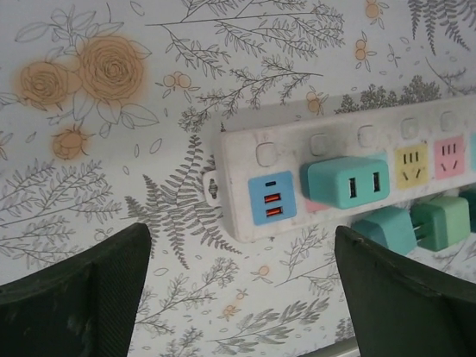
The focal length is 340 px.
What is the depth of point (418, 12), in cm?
29.4
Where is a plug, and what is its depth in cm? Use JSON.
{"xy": [440, 218], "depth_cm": 29.8}
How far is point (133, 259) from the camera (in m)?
0.126
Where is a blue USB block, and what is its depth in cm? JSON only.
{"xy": [343, 183], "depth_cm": 20.2}
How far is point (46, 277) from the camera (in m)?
0.086
